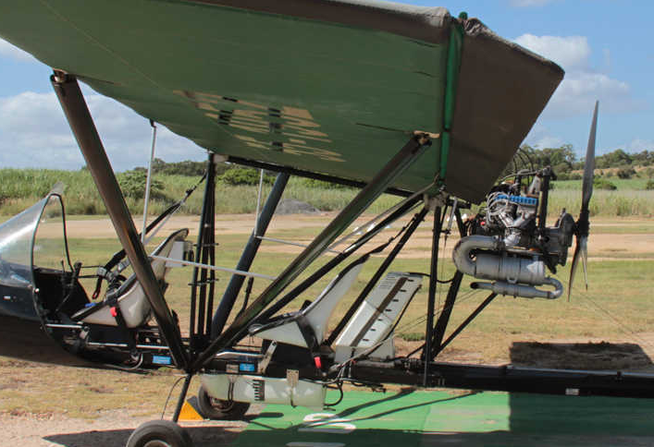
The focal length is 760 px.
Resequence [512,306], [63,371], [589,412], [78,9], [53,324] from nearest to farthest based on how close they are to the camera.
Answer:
[78,9]
[53,324]
[589,412]
[63,371]
[512,306]

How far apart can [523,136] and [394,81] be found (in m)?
1.09

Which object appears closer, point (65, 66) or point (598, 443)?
point (65, 66)

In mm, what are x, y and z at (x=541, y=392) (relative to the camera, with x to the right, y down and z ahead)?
(1983, 1565, 6764)

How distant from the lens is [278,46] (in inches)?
153

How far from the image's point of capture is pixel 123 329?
6.69 m

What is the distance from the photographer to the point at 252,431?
7.43 meters

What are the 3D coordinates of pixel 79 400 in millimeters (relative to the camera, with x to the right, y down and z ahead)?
(-2633, 1909, 8353)

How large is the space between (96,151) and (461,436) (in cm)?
429

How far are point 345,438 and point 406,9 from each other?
4846 millimetres

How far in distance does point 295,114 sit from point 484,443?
3.66m

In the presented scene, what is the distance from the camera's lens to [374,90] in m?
4.32

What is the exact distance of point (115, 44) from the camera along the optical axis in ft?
14.0

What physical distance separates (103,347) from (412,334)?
5927 mm

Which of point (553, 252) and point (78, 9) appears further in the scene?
point (553, 252)

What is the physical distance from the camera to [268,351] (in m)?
6.67

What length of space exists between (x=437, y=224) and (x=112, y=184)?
9.74ft

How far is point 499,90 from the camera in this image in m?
3.85

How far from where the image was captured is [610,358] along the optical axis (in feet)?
34.2

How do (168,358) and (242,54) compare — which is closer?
(242,54)

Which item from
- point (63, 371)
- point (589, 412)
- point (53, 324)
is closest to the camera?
point (53, 324)

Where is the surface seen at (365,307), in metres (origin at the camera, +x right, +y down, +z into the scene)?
(0.38, 0.81, 7.23)

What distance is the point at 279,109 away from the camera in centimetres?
517
